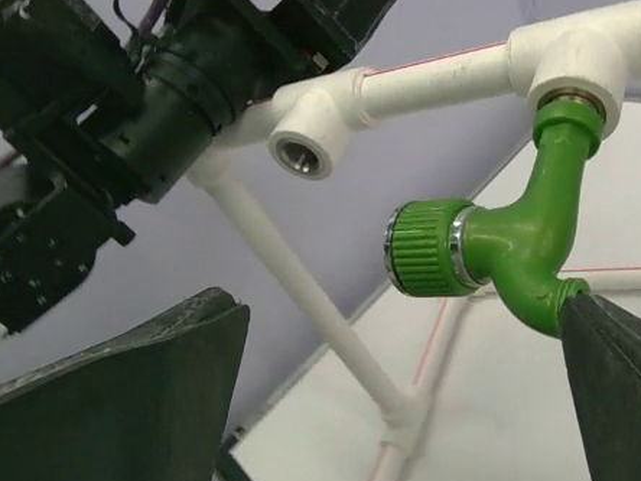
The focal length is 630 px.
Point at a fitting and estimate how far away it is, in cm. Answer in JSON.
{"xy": [319, 103], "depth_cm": 33.5}
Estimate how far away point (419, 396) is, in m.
0.636
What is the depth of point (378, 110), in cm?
33.0
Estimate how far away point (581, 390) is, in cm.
13.3
